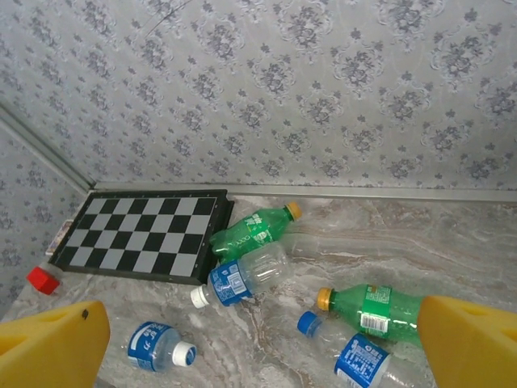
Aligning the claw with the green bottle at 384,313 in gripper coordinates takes 15 cm right and 22 cm down.
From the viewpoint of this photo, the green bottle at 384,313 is 38 cm away.
